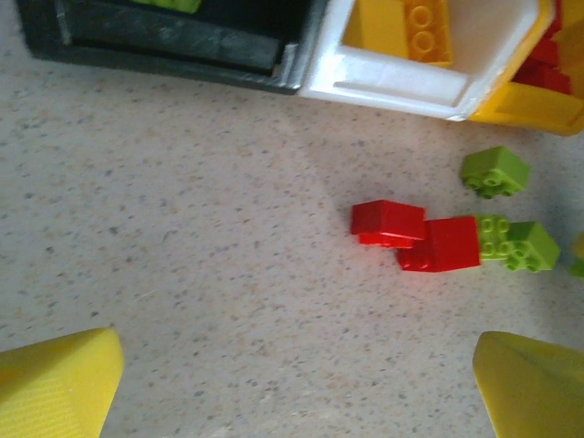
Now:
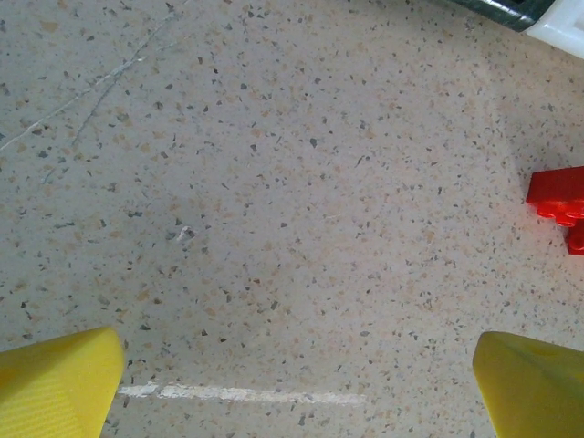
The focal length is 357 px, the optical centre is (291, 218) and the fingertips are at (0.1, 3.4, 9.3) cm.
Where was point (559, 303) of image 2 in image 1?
[400, 316]
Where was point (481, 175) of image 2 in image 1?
[298, 220]
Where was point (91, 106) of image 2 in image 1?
out of view
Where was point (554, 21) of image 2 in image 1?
[315, 85]
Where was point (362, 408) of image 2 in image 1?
out of view
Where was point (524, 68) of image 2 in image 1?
[327, 113]
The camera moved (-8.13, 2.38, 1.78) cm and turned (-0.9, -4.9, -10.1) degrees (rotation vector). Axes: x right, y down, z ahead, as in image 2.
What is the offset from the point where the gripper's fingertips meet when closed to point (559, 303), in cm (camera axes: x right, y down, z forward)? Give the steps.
In image 1: (400, 316)
Lens distortion: small
With the camera's turn undone = (400, 316) rotated by (0.9, 4.9, 10.1) degrees = (414, 333)
Disparity in x = 414 - 559 = -145 px
Pixels from centre = 414 - 291 = 123 px
Depth = (focal length * move right - pixels from centre * move ahead) / disparity = (357 * (-8.13) - 123 * 1.78) / (-145) = (-2902.41 - 218.94) / (-145) = -3121.35 / (-145) = 21.5 cm
Right of the camera ≈ 16.4 cm
Down from the camera ≈ 5.2 cm
Offset = (right, down, depth) - fingertips = (16.4, 5.2, 21.5) - (0.1, 3.4, 9.3) = (16.3, 1.8, 12.2) cm
Between the fingers? no
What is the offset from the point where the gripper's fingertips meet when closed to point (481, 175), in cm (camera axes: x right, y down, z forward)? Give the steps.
In image 1: (298, 220)
Lens distortion: small
With the camera's turn undone = (298, 220) rotated by (0.9, 4.9, 10.1) degrees = (329, 218)
Disparity in x = 329 - 481 = -152 px
Pixels from centre = 329 - 291 = 38 px
Depth = (focal length * move right - pixels from centre * move ahead) / disparity = (357 * (-8.13) - 38 * 1.78) / (-152) = (-2902.41 - 67.64) / (-152) = -2970.05 / (-152) = 19.5 cm
Right of the camera = (x - centre x) * depth / focal length = (481 - 291) * 19.5 / 357 = 10.4 cm
Down from the camera = (y - centre y) * depth / focal length = (175 - 218) * 19.5 / 357 = -2.3 cm
Offset = (right, down, depth) - fingertips = (10.4, -2.3, 19.5) - (0.1, 3.4, 9.3) = (10.3, -5.7, 10.2) cm
Between the fingers? no
